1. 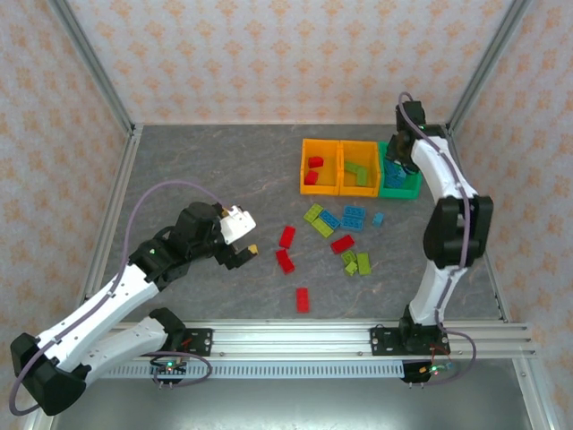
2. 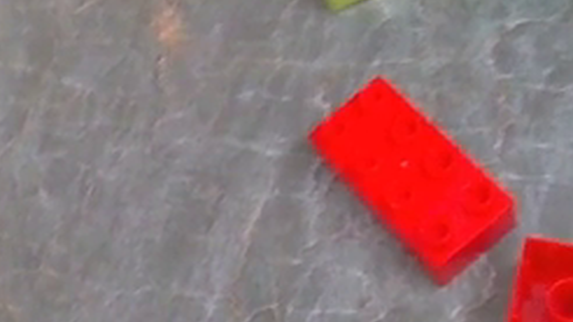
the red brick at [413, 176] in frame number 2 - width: 3.3 centimetres
